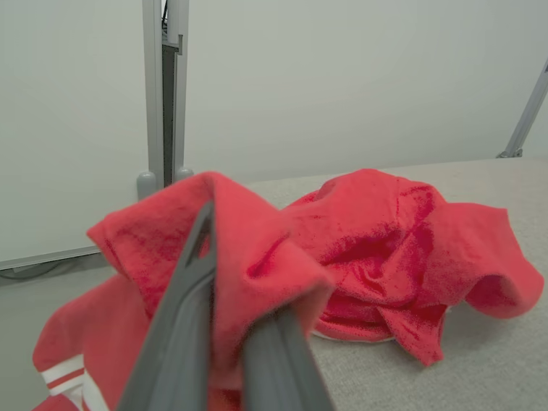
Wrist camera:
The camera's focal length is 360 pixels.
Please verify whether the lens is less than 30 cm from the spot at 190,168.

No.

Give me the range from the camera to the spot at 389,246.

The depth is 25.8 cm.

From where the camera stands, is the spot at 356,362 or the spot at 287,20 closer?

The spot at 356,362 is nearer the lens.

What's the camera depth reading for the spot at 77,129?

I'd say 59.0 cm.

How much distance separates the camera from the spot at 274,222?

Depth: 8.1 cm.

